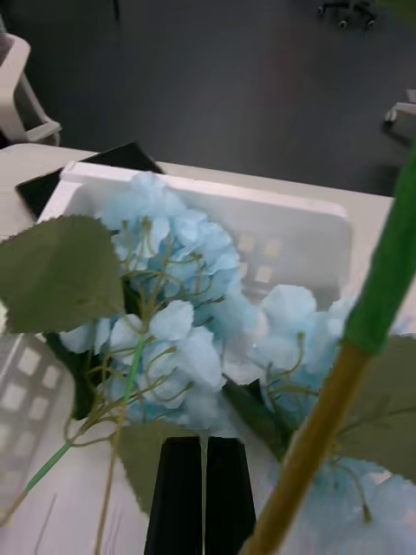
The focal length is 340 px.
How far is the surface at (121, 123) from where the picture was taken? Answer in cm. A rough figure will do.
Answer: 183 cm.
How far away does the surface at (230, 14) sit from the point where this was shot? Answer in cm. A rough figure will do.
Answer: 266 cm.
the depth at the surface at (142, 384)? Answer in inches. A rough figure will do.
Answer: 9 in.
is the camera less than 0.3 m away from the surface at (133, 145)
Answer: No.
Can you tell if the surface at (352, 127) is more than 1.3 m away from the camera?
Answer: Yes.
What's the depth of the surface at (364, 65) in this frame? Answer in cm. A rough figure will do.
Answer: 237 cm.
